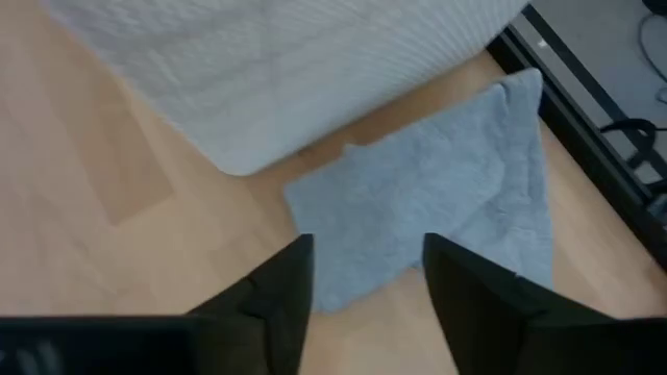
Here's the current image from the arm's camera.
[INFO] pixel [405, 185] distance from lens: 0.246 metres
[INFO] estimated 3D distance, pixel [389, 250] to pixel [561, 300]: 0.178 metres
[INFO] pixel [389, 250] depth estimate: 0.240 metres
